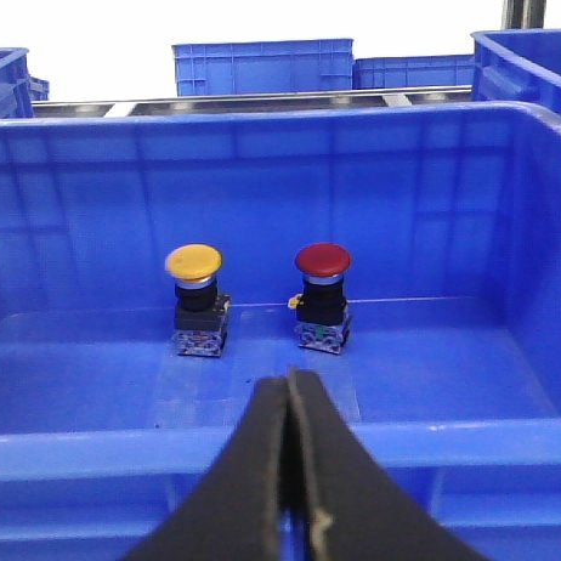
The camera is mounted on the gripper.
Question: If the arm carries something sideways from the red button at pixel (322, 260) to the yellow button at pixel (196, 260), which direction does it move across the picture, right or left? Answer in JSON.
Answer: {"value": "left"}

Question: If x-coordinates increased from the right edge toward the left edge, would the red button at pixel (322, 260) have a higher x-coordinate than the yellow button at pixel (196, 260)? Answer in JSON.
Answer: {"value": "no"}

